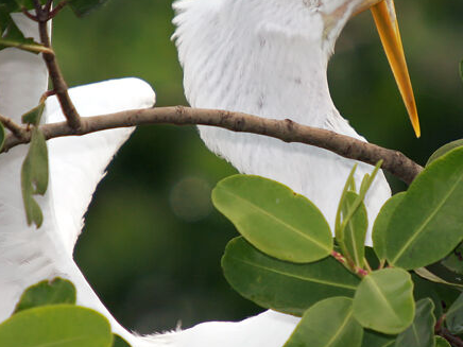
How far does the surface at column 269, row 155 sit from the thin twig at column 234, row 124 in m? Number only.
0.27
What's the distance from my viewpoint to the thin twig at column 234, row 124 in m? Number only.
1.20
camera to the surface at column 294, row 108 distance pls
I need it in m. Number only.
1.46
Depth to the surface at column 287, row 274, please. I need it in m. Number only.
1.13
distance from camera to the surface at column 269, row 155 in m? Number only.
1.47
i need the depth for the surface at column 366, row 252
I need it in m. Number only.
1.13
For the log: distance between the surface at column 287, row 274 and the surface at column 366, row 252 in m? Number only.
0.05
